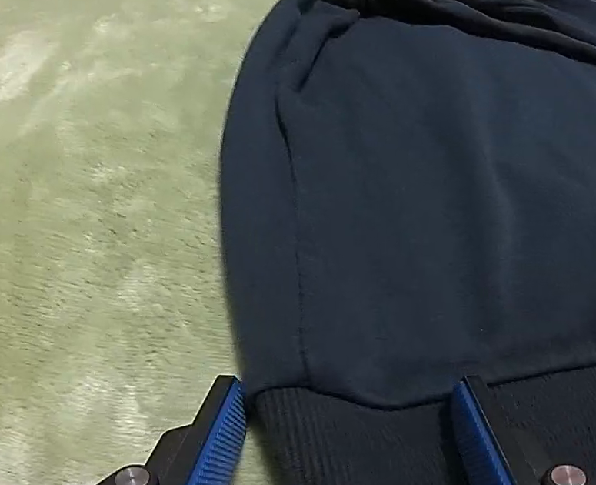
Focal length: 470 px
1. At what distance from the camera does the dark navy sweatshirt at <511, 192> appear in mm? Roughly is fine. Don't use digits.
one hundred sixty-nine millimetres
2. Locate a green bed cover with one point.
<11, 192>
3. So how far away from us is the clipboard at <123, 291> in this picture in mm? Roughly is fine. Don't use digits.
can't see any clipboard
